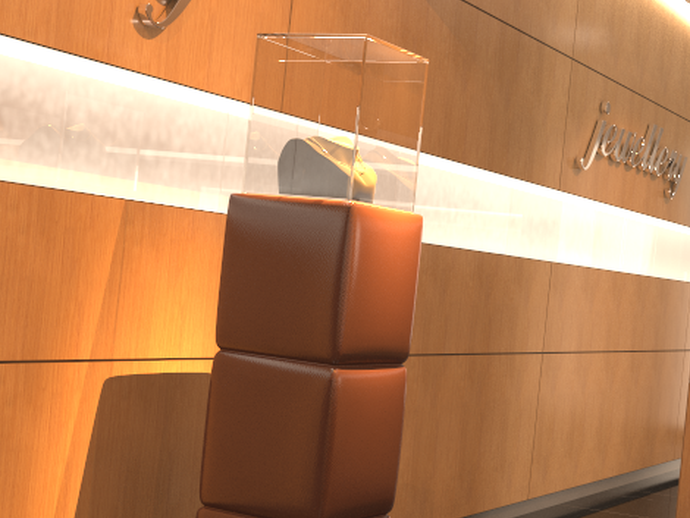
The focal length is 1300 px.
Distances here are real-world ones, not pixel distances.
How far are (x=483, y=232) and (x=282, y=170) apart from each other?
263 cm

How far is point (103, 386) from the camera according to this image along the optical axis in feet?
13.7

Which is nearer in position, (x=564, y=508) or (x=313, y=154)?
(x=313, y=154)

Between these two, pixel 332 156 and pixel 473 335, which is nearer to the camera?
pixel 332 156

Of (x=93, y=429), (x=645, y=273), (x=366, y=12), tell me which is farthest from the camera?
(x=645, y=273)

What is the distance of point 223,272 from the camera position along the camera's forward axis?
406cm

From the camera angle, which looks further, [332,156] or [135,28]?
[135,28]

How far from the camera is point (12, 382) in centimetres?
385

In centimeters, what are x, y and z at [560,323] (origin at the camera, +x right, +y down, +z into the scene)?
(124, 37, 744)

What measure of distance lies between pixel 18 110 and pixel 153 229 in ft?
2.28

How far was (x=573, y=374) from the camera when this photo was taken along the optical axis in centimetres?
769

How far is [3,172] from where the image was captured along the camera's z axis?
12.3ft

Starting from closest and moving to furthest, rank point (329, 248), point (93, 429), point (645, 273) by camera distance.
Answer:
point (329, 248), point (93, 429), point (645, 273)

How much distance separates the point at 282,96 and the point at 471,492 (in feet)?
10.5

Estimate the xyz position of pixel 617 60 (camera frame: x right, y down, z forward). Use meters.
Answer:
(1.67, -1.21, 7.88)

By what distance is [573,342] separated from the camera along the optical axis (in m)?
7.65

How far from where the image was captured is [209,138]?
4543mm

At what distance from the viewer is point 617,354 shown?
27.4 feet

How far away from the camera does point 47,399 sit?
3.98m

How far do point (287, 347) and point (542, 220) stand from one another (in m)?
3.45

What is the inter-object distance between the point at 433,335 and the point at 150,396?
202 cm

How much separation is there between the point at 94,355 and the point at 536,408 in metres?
3.66

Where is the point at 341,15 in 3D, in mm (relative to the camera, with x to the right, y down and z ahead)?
(-12, -966, 5184)
